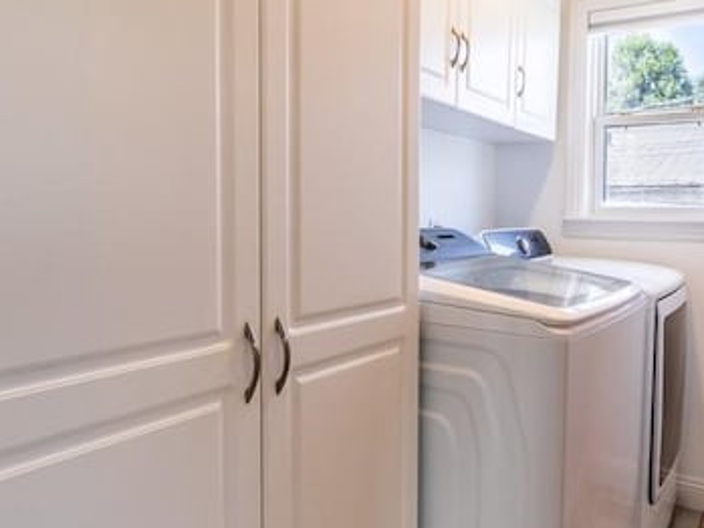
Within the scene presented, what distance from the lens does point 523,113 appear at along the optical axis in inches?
90.1

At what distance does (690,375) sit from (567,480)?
58.2 inches

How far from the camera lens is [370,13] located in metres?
1.19

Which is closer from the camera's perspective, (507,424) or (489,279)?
(507,424)

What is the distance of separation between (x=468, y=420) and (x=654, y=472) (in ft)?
3.07

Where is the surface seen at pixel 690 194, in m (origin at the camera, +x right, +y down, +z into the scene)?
(1.42, -0.29, 2.38)

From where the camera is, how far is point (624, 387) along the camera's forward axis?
152 cm

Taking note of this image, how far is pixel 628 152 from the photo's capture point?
252 centimetres

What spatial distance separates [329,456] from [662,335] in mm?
1293

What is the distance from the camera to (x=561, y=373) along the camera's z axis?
1198mm

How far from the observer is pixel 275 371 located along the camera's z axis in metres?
1.03

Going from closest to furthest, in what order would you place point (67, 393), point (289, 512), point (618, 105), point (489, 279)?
point (67, 393) < point (289, 512) < point (489, 279) < point (618, 105)

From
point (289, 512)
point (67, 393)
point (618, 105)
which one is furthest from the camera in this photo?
point (618, 105)

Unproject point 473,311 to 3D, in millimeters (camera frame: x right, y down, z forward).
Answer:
(273, 104, 1320)

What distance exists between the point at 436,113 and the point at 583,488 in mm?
1314

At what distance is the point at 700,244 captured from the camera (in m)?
2.31

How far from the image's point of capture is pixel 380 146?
1.24 m

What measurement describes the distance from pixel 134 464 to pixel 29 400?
7.1 inches

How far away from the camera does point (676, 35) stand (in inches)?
94.0

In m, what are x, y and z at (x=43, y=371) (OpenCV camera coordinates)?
(-0.36, 0.13, 0.76)

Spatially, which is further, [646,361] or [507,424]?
[646,361]

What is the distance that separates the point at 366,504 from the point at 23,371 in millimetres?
741

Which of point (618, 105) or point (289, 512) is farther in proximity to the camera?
point (618, 105)
